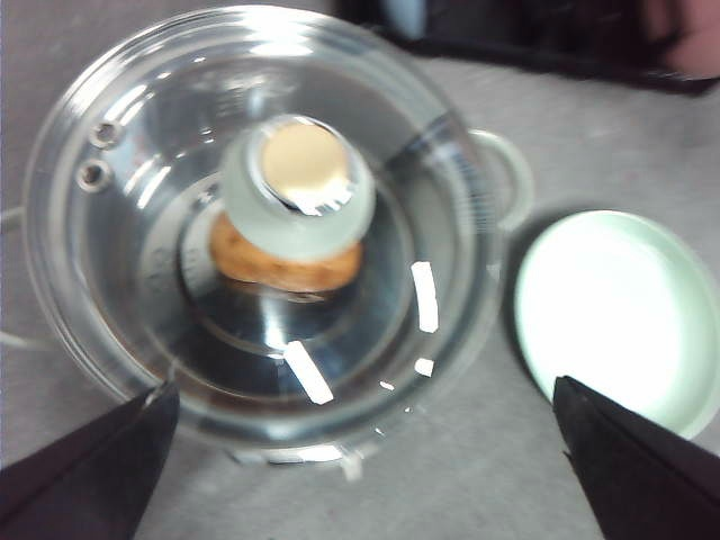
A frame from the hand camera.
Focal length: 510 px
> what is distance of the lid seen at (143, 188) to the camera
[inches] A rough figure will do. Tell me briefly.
Estimated at 12 inches.
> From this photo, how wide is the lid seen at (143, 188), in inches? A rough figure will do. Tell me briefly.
Close to 9 inches.
